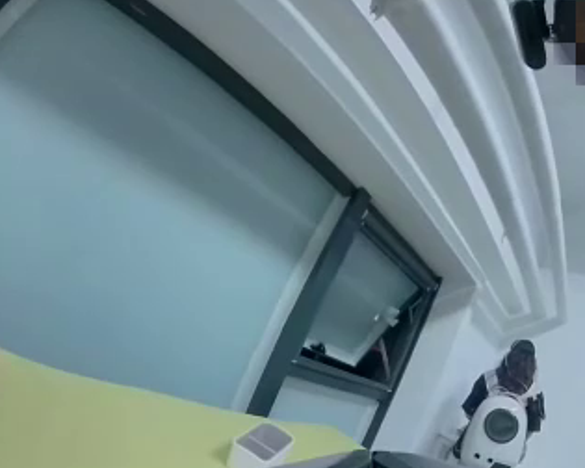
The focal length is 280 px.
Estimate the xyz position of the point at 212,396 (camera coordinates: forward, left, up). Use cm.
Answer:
(108.7, 37.6, -66.7)

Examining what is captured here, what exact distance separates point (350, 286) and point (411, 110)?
3.181ft

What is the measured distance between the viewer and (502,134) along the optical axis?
3.075ft

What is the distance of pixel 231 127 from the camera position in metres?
1.15

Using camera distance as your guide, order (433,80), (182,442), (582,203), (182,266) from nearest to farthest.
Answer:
(182,442) → (433,80) → (182,266) → (582,203)

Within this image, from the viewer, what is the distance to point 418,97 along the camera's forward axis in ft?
3.28

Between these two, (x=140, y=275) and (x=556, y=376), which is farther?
(x=556, y=376)

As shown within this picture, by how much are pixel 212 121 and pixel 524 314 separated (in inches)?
103.58

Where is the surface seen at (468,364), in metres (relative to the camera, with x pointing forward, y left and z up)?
(1.561, -1.232, -0.891)

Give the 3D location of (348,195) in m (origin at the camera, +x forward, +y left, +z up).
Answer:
(1.386, -0.264, 0.192)

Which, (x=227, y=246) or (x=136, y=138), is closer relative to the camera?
(x=136, y=138)

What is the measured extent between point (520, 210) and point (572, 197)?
5.916 ft

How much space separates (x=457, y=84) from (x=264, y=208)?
85.9 cm

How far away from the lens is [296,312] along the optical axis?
1207 millimetres

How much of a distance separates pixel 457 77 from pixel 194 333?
4.316 ft

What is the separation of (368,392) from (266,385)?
0.72 m

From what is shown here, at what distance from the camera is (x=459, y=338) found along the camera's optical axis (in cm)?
143.3

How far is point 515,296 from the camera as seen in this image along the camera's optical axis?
5.531 feet

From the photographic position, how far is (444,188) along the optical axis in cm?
127.6

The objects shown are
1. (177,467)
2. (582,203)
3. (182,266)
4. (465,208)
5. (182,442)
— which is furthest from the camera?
(582,203)

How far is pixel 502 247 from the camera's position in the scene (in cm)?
139.5

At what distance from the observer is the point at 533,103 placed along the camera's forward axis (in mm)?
699

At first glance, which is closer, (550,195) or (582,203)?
(550,195)
